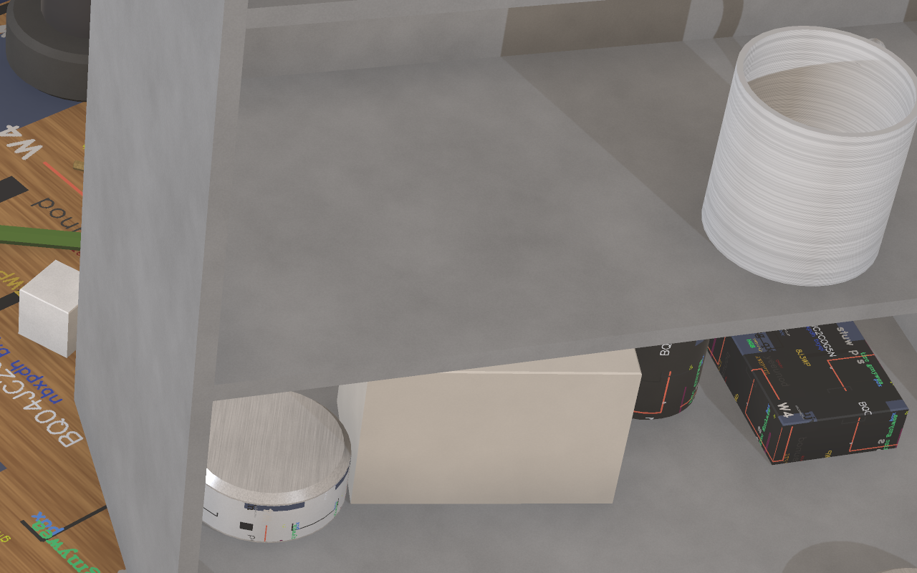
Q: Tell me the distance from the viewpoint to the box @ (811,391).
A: 1.40 m
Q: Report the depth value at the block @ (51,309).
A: 1.39 m
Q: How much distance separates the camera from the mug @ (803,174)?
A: 1.17 m
